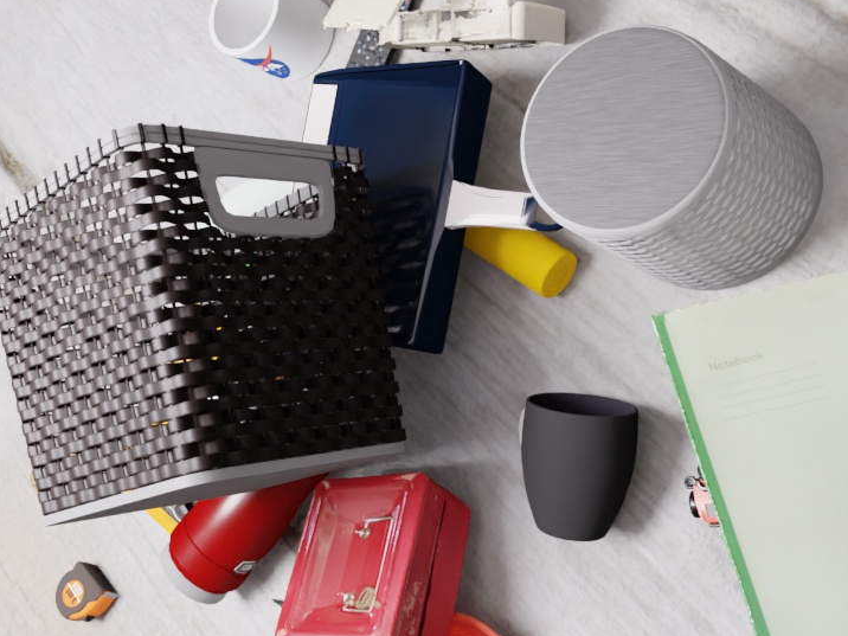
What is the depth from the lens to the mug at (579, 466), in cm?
84.6
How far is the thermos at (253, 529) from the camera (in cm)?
103.5
